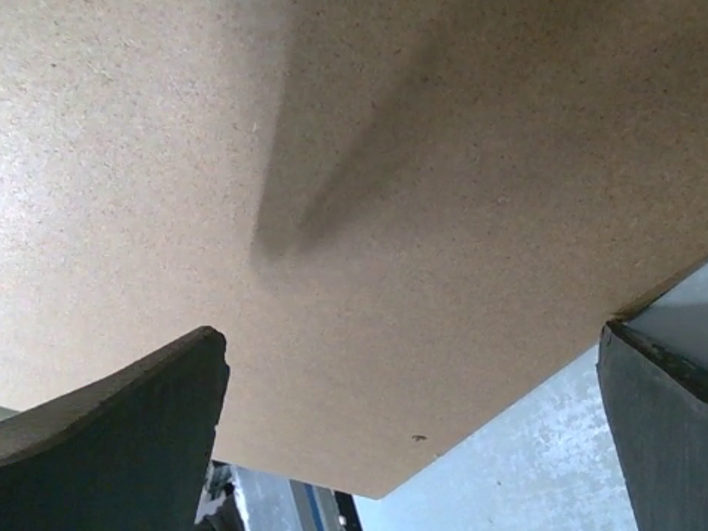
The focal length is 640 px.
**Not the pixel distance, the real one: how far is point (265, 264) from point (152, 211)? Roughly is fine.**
1 inch

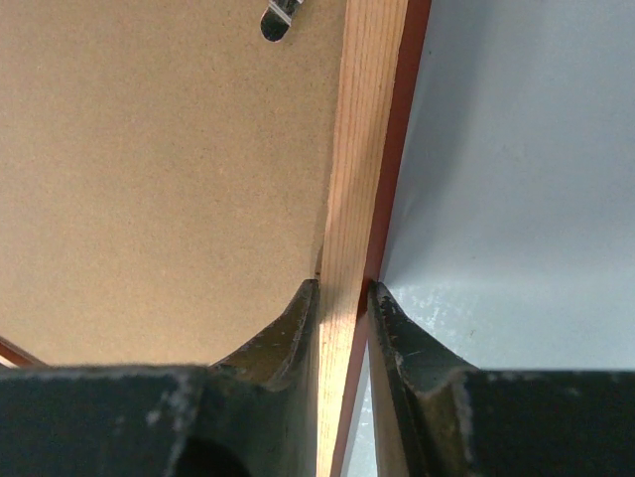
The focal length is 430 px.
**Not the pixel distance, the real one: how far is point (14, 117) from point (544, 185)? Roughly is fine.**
9 inches

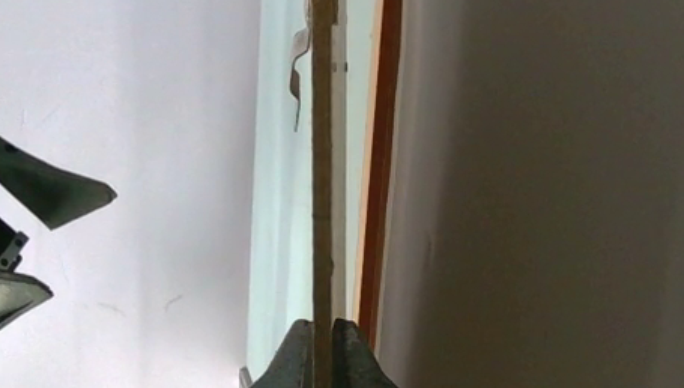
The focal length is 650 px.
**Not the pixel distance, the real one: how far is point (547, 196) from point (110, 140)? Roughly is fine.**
33 inches

